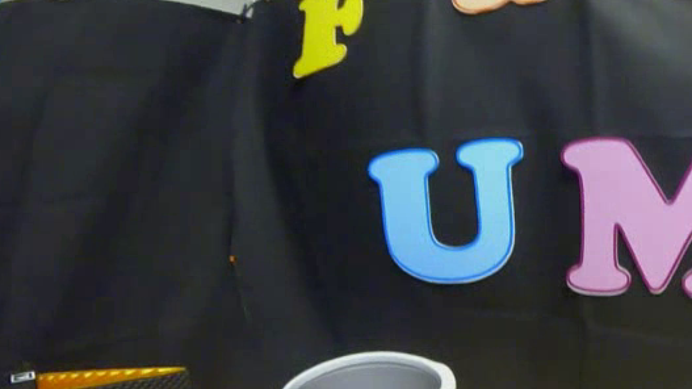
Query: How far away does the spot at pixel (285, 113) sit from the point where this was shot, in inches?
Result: It's roughly 46.6 inches from the lens.
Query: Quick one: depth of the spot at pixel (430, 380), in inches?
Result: The camera is 19.2 inches from the spot at pixel (430, 380).
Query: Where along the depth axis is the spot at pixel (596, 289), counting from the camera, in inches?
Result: I'd estimate 24.2 inches.
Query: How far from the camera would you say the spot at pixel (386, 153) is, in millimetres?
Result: I'd estimate 936 millimetres.
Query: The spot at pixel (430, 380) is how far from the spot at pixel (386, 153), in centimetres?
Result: roughly 58.5 centimetres
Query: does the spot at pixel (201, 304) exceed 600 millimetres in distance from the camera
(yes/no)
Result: yes
